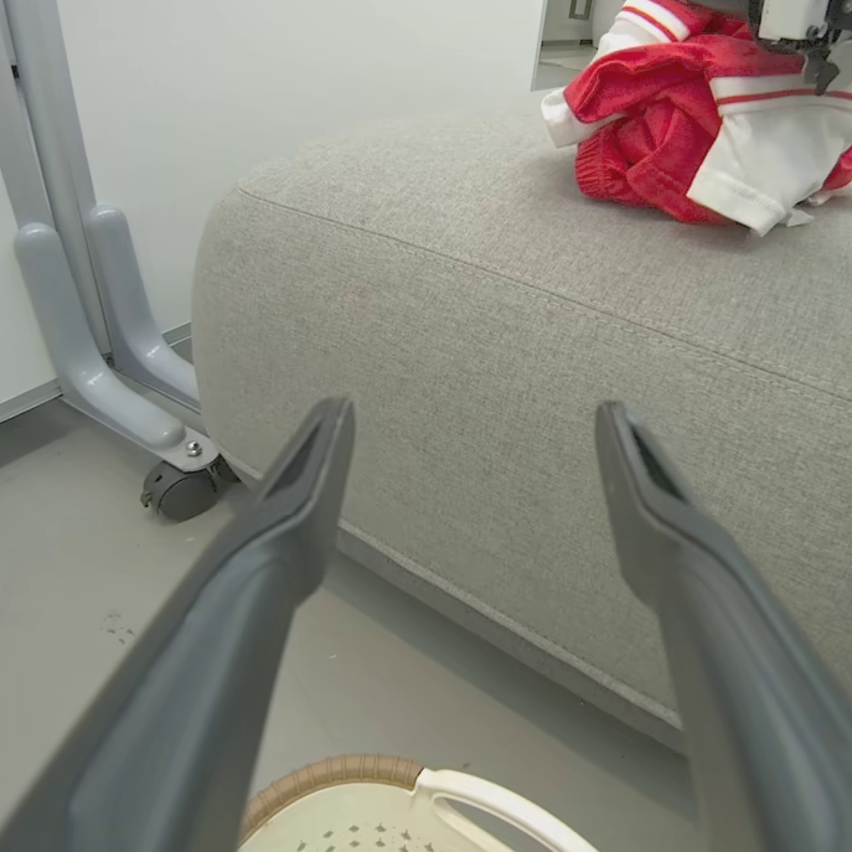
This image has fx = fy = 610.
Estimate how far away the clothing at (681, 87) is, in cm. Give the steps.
True size ≈ 14.9 cm
Opposite edges: (611, 26), (812, 203)
Size in the image = √((812 - 611)² + (203 - 26)²) = 268 px
Depth = focal length · true size / size in the image = 610 · 14.9 / 268 = 33.9 cm
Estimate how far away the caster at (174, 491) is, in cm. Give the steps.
True size ≈ 7.6 cm
Opposite edges: (141, 494), (221, 489)
Size in the image = √((221 - 141)² + (494 - 489)²) = 80 px
Depth = focal length · true size / size in the image = 610 · 7.6 / 80 = 58.0 cm
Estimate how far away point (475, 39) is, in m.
1.034
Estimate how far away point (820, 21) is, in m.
0.265
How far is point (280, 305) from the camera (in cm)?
40.6
